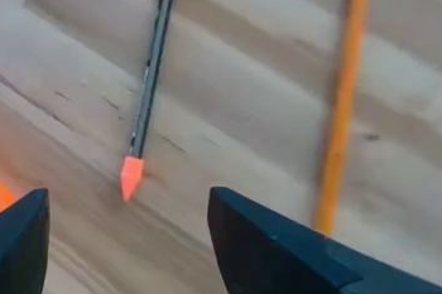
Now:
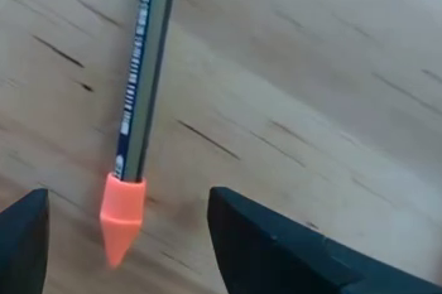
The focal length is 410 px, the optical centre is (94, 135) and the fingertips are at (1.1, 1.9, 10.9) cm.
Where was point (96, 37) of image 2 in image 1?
[126, 98]
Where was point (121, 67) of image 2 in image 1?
[136, 110]
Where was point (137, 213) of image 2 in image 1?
[138, 174]
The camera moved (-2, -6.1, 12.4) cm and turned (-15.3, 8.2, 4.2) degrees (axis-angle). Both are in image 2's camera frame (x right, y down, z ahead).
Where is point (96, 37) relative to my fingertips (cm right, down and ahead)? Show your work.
In image 1: (126, 98)
Lens distortion: small
Without the rotation = (126, 98) rotated by (15.3, -8.2, -4.2) degrees = (60, -18)
Parallax in y = -18 - 37 = -55 px
Pixels from centre = -18 - 135 = -153 px
Depth = (focal length * move down - pixels from centre * move ahead) / parallax = (410 * (-6.1) - (-153) * 12.4) / (-55) = (-2501 - (-1897.2)) / (-55) = -603.8 / (-55) = 11.0 cm
Right of the camera = (x - centre x) * depth / focal length = (96 - 94) * 11.0 / 410 = 0.1 cm
Down from the camera = (y - centre y) * depth / focal length = (37 - 135) * 11.0 / 410 = -2.6 cm
From the fingertips = (right, down, depth) - fingertips = (0.1, -2.6, 11.0) - (1.1, 1.9, 10.9) = (-1.0, -4.5, 0.1) cm
Between the fingers? no
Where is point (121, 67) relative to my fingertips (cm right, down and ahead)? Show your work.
In image 1: (136, 110)
Lens distortion: small
Without the rotation = (136, 110) rotated by (15.3, -8.2, -4.2) degrees = (71, -5)
Parallax in y = -5 - 67 = -72 px
Pixels from centre = -5 - 135 = -140 px
Depth = (focal length * move down - pixels from centre * move ahead) / parallax = (410 * (-6.1) - (-140) * 12.4) / (-72) = (-2501 - (-1736)) / (-72) = -765 / (-72) = 10.6 cm
Right of the camera = (x - centre x) * depth / focal length = (121 - 94) * 10.6 / 410 = 0.7 cm
Down from the camera = (y - centre y) * depth / focal length = (67 - 135) * 10.6 / 410 = -1.8 cm
From the fingertips = (right, down, depth) - fingertips = (0.7, -1.8, 10.6) - (1.1, 1.9, 10.9) = (-0.4, -3.7, -0.3) cm
Between the fingers? no
